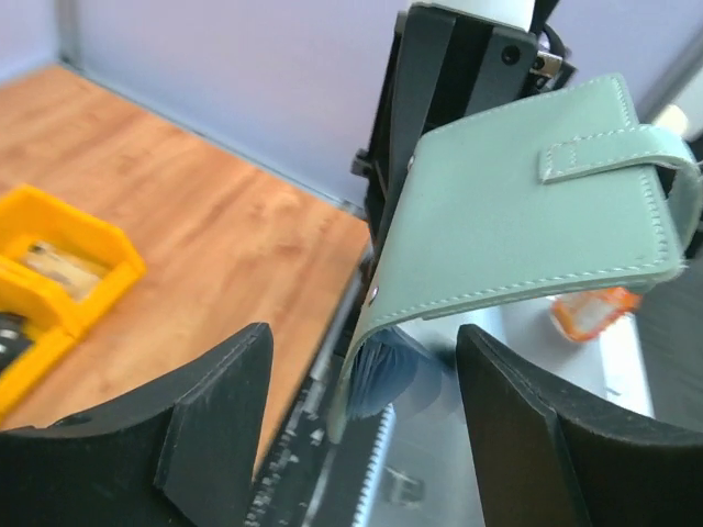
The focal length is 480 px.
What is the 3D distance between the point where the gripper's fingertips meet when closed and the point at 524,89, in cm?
14.4

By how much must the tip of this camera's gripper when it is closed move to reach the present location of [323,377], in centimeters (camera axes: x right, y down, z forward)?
(-4.2, 14.1, 52.4)

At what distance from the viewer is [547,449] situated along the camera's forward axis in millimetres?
72

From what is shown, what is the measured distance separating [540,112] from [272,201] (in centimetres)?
76.6

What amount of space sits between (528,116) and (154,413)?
5.61 inches

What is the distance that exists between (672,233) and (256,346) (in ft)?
0.350

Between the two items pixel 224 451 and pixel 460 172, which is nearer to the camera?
pixel 224 451

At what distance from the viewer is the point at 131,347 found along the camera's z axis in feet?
1.999

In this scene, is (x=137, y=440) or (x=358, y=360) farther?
(x=358, y=360)

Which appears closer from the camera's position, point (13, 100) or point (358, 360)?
point (358, 360)

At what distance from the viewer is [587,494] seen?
2.35 inches

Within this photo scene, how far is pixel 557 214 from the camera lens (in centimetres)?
12.0

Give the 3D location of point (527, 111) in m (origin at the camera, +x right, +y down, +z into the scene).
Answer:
(0.060, -0.052, 0.161)

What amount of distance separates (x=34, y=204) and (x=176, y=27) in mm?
467

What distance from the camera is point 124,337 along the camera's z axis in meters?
0.616

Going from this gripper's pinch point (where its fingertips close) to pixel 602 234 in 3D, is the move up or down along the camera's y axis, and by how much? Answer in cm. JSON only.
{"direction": "up", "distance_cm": 2.7}

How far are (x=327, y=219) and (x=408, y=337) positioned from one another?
2.502 feet

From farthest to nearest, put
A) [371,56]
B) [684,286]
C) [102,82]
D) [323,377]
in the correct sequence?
[684,286], [102,82], [371,56], [323,377]

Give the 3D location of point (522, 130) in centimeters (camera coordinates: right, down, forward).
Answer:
(5.6, -4.4, 15.5)

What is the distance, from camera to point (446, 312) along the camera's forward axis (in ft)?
0.395

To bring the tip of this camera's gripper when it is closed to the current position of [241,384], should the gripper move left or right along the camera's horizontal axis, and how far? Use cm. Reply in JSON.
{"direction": "left", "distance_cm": 3.0}

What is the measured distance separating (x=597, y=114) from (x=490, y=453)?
0.104 metres

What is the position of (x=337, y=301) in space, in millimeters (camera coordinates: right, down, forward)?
(-22, 62, 775)

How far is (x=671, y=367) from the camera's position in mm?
2337

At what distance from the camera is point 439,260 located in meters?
0.131

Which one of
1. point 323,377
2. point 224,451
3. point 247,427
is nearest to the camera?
point 224,451

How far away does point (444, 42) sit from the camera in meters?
0.210
